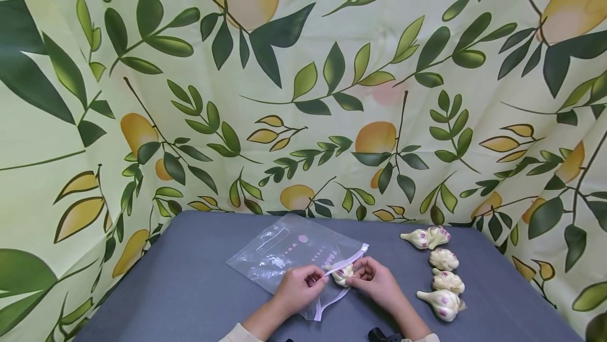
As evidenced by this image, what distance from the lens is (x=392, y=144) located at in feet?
1.853

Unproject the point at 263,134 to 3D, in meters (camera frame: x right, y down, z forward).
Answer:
(-0.097, -0.104, 0.557)

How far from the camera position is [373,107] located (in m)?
0.512

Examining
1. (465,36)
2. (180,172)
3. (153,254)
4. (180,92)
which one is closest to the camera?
(465,36)

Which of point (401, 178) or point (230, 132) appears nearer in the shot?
point (230, 132)

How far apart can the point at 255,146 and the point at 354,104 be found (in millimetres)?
273

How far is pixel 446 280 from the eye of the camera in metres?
0.498

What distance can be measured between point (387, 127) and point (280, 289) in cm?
46.3

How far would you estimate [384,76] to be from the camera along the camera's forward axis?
46.8cm

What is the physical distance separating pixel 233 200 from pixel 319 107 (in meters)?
0.425

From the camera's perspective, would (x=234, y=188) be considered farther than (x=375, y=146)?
Yes

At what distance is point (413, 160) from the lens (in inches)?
24.21

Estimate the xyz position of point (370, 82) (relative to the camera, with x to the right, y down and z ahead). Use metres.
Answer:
(0.148, -0.214, 0.478)

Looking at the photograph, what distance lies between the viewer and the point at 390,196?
27.12 inches

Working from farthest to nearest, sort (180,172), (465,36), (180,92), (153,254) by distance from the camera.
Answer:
1. (180,172)
2. (153,254)
3. (180,92)
4. (465,36)

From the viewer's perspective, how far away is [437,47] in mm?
426

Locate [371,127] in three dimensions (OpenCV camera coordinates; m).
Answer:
(0.167, -0.119, 0.532)

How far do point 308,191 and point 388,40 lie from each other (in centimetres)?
46.6

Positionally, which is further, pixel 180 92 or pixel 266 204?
pixel 266 204

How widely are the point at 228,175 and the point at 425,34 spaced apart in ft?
1.930

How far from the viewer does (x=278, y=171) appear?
64.4 centimetres

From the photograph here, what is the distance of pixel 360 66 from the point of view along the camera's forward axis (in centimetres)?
46.1

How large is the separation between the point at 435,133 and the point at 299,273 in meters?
0.502
